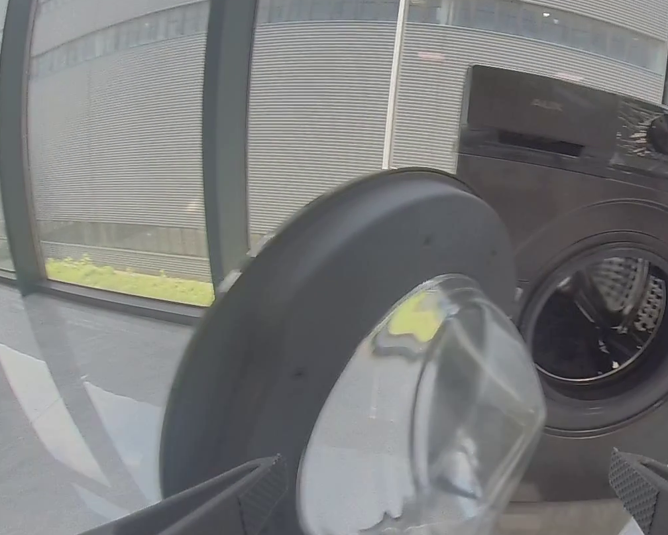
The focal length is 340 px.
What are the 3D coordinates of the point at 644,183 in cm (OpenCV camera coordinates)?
(41.3, -12.6, 33.9)

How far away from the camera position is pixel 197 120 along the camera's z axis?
4.000 feet

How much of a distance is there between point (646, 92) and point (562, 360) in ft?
3.10

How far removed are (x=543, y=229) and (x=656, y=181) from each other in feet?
0.60

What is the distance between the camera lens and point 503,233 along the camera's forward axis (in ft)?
1.08

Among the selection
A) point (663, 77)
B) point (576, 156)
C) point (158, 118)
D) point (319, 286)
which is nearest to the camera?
point (319, 286)

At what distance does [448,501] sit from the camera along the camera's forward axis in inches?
8.42

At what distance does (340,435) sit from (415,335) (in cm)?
8.5

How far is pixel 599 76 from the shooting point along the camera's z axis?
2.542 ft

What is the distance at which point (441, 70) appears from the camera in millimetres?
933

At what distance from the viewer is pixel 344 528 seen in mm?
216

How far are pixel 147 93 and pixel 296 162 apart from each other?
0.70 meters

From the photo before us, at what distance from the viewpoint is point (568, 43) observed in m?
0.78

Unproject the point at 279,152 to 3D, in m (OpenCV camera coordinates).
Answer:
(-0.195, -0.385, 1.178)

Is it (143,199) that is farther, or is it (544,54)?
(143,199)

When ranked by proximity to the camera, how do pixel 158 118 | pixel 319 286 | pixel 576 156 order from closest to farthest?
pixel 319 286 < pixel 576 156 < pixel 158 118

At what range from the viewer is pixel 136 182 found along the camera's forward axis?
4.585 feet

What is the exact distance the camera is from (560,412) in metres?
0.50

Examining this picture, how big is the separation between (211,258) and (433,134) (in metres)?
0.84

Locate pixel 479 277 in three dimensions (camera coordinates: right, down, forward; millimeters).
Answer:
(140, 9, 313)

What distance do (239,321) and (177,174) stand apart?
132.7 cm

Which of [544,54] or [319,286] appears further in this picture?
[544,54]
